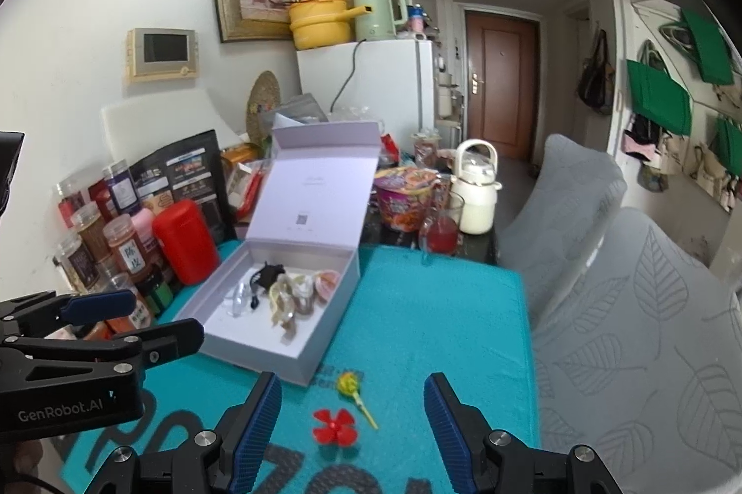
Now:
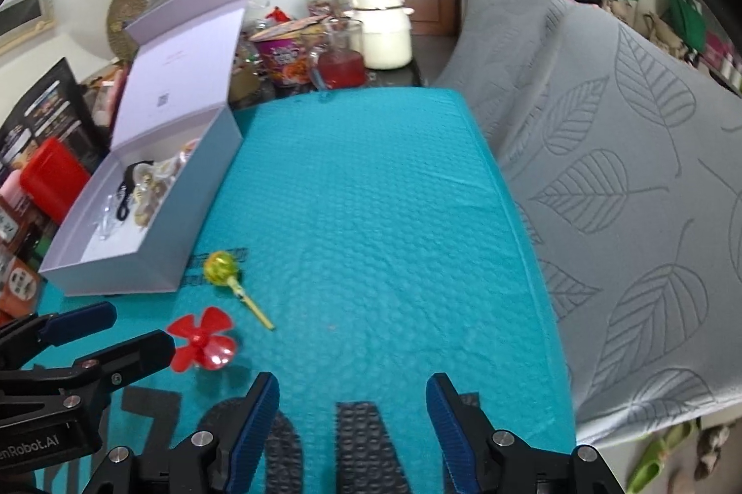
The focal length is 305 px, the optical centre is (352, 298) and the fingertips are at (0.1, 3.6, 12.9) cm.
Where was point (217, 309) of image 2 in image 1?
[346, 411]
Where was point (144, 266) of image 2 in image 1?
[293, 365]
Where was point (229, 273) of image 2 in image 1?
[355, 389]
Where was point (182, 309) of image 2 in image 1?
[313, 401]
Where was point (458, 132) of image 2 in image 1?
[512, 315]
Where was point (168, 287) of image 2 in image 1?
[301, 382]
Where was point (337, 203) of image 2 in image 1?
[426, 356]
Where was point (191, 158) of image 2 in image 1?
[332, 294]
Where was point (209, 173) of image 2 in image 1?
[340, 306]
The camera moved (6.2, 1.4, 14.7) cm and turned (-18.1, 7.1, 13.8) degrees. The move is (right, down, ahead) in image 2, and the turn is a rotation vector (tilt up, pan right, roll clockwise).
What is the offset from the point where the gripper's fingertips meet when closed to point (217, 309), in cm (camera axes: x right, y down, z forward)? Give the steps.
Match in image 1: (346, 411)
Lens distortion: too large to triangulate
Depth by eye ≈ 19.2 cm
Right of the camera ≈ -9.1 cm
Down from the camera ≈ 0.8 cm
Offset = (right, down, depth) − fingertips = (-9.1, 0.8, 19.2) − (0.1, 3.6, 12.9) = (-9.2, -2.8, 6.3) cm
Is that point where the fingertips would close? no
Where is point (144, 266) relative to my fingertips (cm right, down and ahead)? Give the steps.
Match in image 1: (293, 365)
Lens distortion: too large to triangulate
Depth by eye ≈ 20.2 cm
Right of the camera ≈ -16.6 cm
Down from the camera ≈ -2.5 cm
Offset = (right, down, depth) − fingertips = (-16.6, -2.5, 20.2) − (0.1, 3.6, 12.9) = (-16.7, -6.1, 7.3) cm
Is that point where the fingertips would close? no
